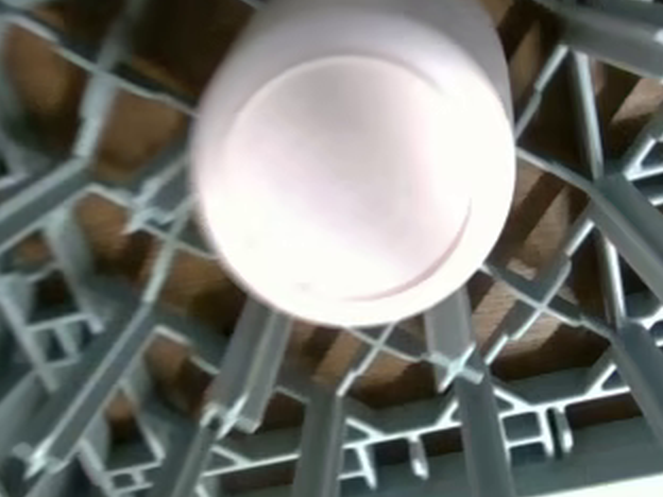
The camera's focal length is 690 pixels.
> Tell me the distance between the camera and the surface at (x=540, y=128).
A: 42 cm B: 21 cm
B
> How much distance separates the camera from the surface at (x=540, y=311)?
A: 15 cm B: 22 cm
B
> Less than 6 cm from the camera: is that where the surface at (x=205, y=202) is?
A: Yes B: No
B
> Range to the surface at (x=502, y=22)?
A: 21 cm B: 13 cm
A
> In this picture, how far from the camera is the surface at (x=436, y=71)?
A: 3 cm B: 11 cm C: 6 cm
B
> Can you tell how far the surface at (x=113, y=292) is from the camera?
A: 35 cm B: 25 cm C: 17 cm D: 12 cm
B
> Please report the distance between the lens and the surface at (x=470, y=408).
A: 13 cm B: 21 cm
B
